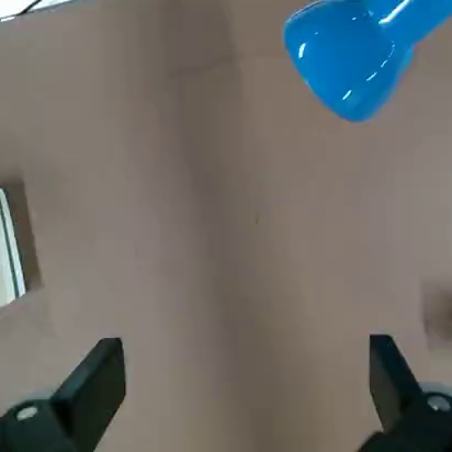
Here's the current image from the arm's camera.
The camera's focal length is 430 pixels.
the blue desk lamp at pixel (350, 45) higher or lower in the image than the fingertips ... higher
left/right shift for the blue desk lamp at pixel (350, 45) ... right 6.5 cm
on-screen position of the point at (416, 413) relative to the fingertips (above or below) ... below
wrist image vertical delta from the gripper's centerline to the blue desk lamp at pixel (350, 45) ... up 14.4 cm
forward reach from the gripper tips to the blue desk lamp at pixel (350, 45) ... 18.3 cm
